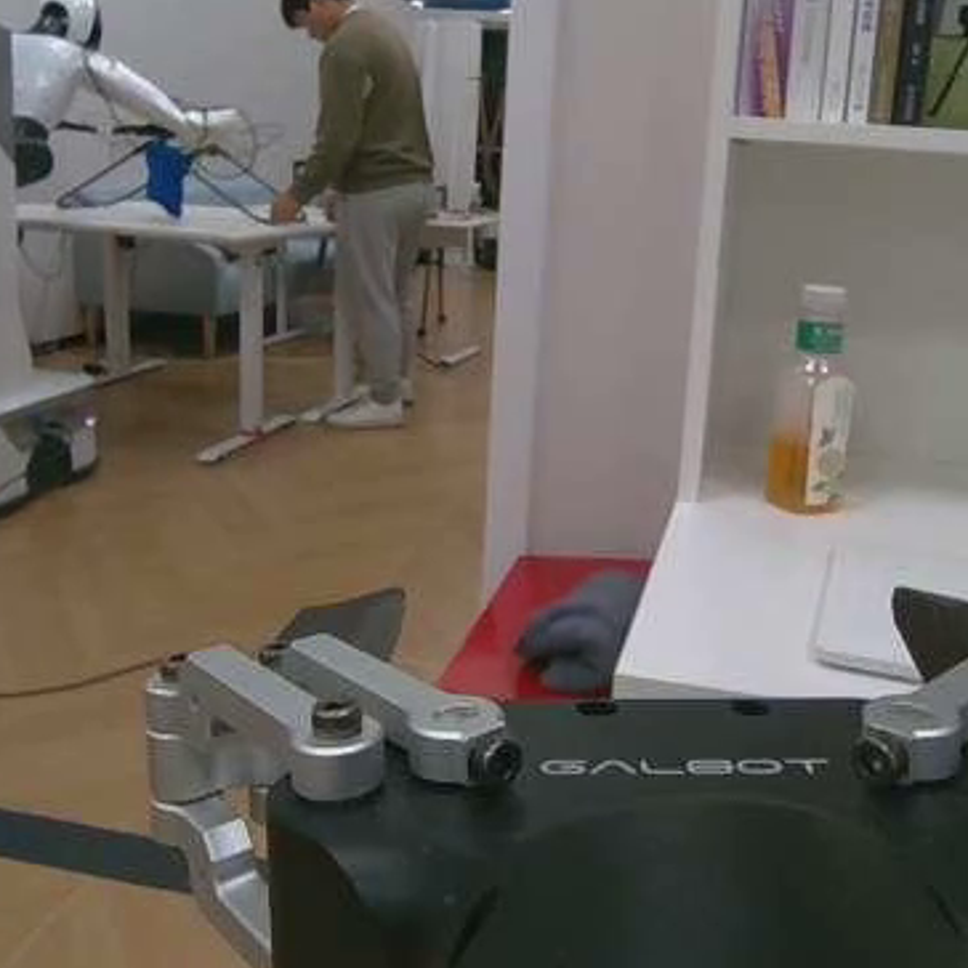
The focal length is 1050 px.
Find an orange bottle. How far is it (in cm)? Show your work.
Location: (815, 400)
Endpoints: (799, 513), (831, 286)
Size in the image = √((831 − 799)² + (513 − 286)²) = 229 px
Actual size ≈ 20.3 cm
Distance = focal length × actual size / size in the image = 1050 × 20.3 / 229 = 93.1 cm
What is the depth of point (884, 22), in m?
0.893
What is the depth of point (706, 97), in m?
1.121
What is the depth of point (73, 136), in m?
4.053
